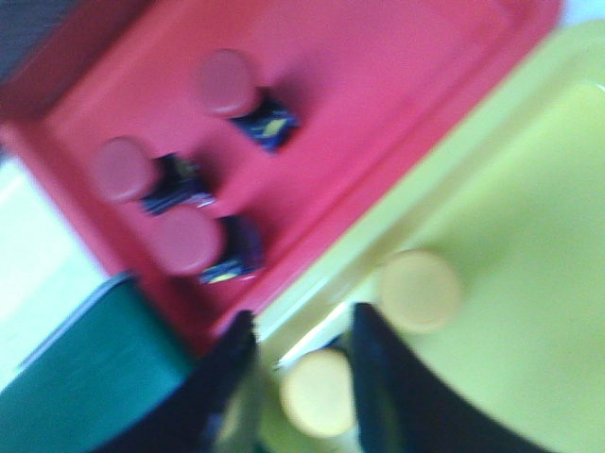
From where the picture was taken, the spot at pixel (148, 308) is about 25.4 centimetres away.
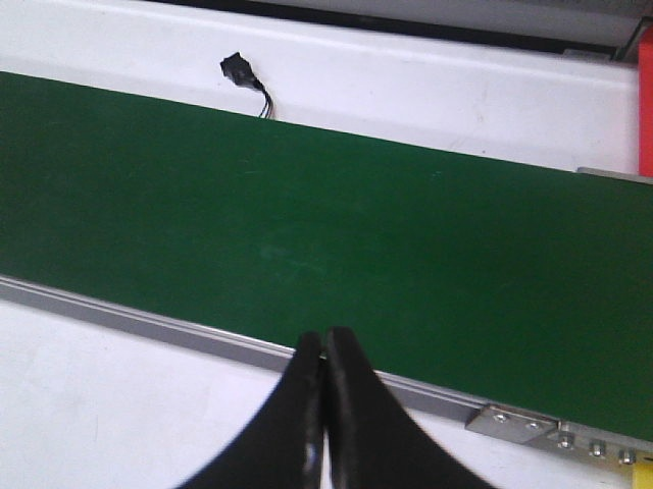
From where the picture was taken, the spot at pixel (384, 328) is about 26.8 centimetres away.
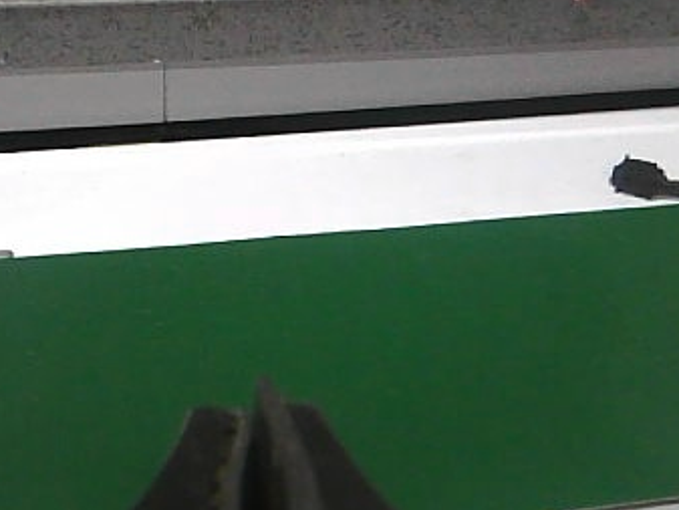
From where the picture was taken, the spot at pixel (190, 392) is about 36.2 centimetres away.
